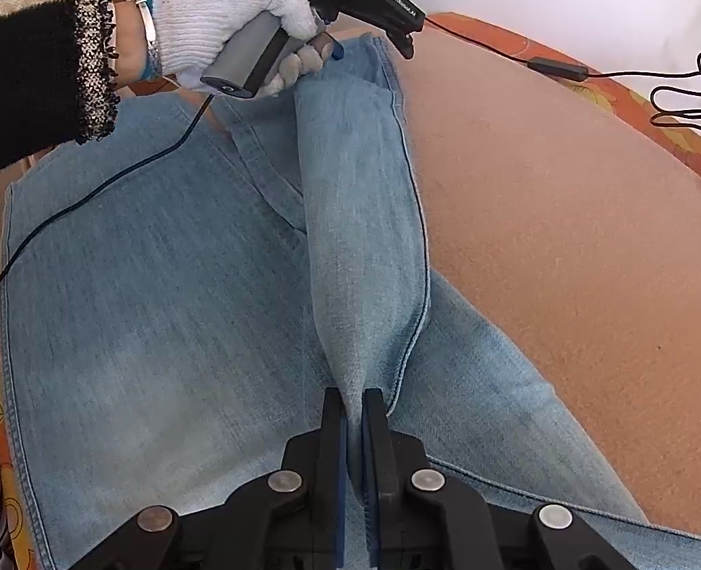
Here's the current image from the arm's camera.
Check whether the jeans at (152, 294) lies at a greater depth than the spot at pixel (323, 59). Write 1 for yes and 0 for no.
0

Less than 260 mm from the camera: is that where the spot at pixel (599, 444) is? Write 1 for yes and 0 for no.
1

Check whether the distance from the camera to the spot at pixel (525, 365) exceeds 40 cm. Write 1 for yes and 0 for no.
0

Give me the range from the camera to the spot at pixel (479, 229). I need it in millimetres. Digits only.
238

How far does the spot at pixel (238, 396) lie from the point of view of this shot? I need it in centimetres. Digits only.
18.2

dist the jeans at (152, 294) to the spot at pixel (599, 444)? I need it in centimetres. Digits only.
24.6

